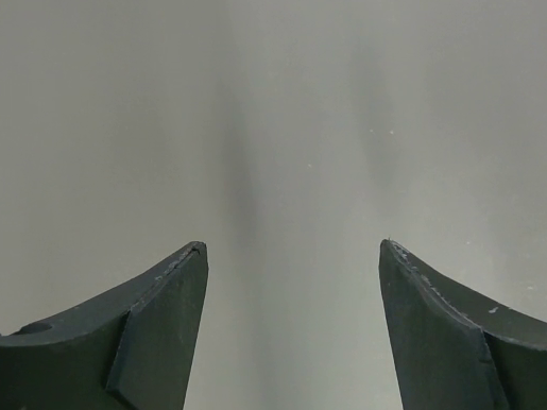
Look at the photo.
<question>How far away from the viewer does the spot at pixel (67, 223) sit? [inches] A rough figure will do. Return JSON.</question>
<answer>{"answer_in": 14}</answer>
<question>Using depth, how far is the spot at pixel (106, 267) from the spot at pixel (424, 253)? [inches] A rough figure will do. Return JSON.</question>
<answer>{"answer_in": 10}</answer>
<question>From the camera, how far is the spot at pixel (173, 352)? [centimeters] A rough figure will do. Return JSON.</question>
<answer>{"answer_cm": 11}</answer>
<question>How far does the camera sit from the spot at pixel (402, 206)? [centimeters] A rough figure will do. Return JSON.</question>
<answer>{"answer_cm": 30}</answer>
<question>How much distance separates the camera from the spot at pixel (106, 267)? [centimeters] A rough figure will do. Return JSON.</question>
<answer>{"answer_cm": 35}</answer>
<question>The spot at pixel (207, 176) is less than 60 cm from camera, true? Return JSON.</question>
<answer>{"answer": true}</answer>
